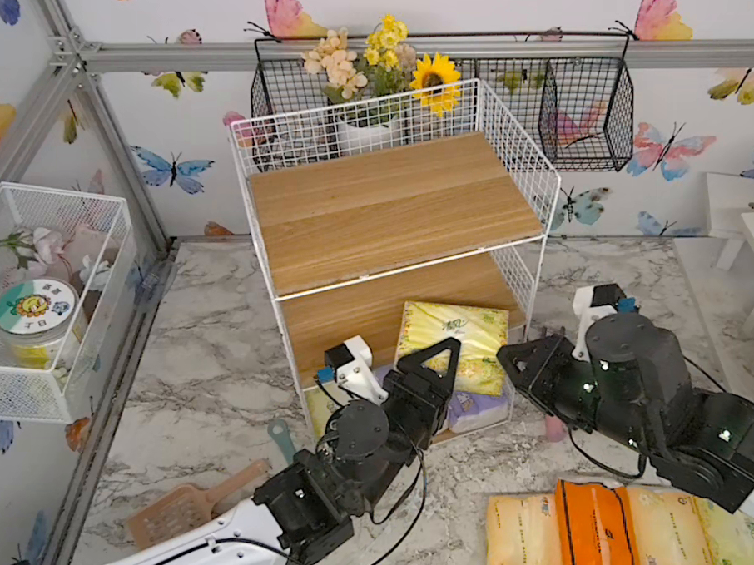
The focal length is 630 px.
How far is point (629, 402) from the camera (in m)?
0.52
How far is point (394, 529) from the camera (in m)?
0.88
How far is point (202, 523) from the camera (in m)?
0.88
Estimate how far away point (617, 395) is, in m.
0.52
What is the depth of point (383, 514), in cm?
64.7
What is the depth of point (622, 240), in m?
1.25
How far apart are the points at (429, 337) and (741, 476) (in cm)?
34.8
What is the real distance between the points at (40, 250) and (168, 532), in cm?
41.5
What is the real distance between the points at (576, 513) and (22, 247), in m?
0.78
